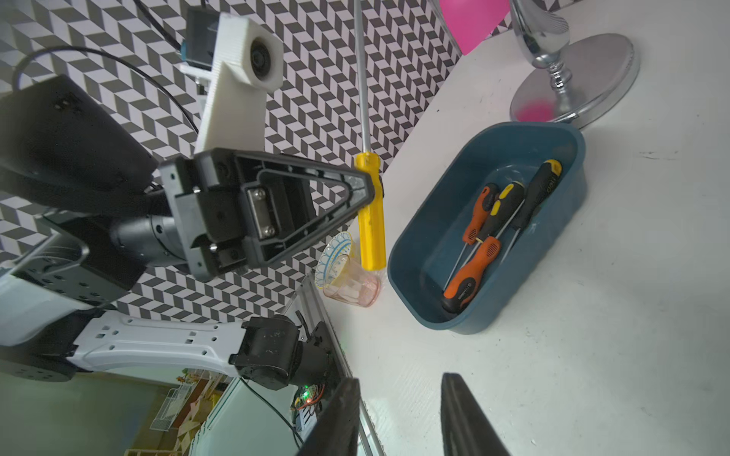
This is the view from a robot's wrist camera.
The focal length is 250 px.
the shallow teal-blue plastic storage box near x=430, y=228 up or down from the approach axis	down
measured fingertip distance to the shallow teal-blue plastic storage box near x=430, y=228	290mm
